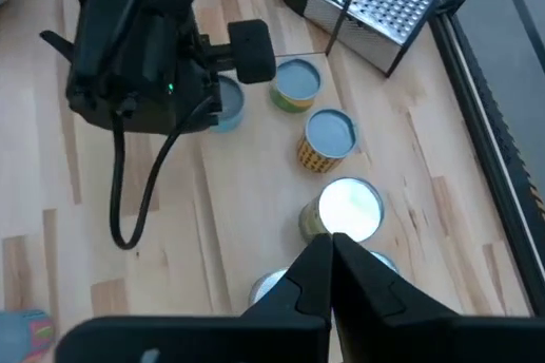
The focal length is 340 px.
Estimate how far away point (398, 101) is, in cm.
55.2
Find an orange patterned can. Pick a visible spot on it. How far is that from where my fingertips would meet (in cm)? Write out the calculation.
Where the fingertips would meet: pixel (332, 248), depth ≈ 10.9 cm
Orange patterned can: pixel (328, 141), depth ≈ 40.2 cm
Ahead = object depth − fingertip depth = 40.2 − 10.9 = 29.3 cm
Right of the fingertips ≈ 2.3 cm
Down from the fingertips ≈ -7.5 cm
Straight-line distance = √(ahead² + right² + down²) = √(29.3² + 2.3² + (-7.5)²) = 30.3 cm
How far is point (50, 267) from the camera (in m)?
0.397
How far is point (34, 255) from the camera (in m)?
0.397
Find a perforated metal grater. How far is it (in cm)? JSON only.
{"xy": [382, 23], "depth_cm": 50.0}
